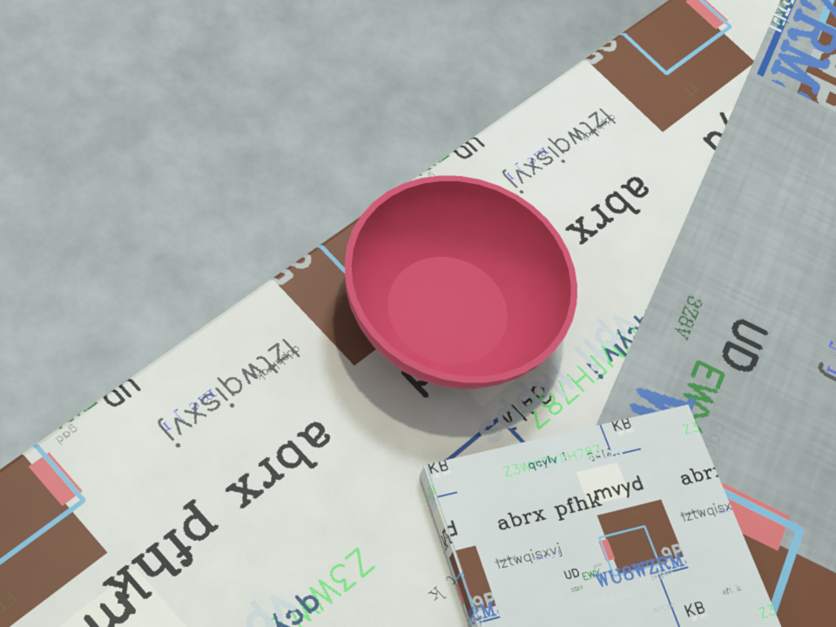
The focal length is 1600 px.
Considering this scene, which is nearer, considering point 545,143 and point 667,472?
point 667,472

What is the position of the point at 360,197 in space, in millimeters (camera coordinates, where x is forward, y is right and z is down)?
(1806, -64, -131)

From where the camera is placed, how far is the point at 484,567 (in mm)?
662

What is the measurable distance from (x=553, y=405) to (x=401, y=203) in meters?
0.113

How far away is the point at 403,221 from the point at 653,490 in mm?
164

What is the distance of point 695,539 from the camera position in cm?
68.6

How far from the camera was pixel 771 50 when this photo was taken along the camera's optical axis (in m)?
0.841

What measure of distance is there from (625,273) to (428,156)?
3.632 ft

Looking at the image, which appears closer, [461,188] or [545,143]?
[461,188]

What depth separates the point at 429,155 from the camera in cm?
185.1

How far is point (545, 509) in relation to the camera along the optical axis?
680 millimetres

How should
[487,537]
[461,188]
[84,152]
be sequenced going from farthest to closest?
1. [84,152]
2. [461,188]
3. [487,537]

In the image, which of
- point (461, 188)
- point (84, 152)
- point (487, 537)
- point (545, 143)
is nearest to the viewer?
point (487, 537)

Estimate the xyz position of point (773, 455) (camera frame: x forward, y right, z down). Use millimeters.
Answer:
(726, 161, 64)

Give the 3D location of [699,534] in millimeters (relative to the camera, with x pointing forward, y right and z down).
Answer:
(688, 121, 95)

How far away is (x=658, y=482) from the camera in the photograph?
0.696 metres

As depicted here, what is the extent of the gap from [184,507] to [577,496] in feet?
0.547

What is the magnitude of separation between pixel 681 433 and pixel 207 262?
108.2cm

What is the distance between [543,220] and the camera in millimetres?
720

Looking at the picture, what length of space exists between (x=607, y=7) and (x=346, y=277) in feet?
4.587

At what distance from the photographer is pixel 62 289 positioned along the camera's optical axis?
168.2 centimetres

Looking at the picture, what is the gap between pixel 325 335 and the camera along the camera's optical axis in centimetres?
71.2

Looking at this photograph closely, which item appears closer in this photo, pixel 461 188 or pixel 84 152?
pixel 461 188
